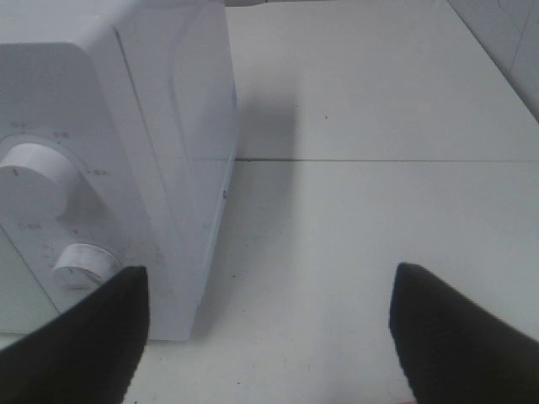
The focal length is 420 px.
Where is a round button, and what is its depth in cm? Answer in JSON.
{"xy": [40, 178], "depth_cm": 20.1}
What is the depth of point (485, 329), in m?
0.083
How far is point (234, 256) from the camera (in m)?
0.408
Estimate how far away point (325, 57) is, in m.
0.746
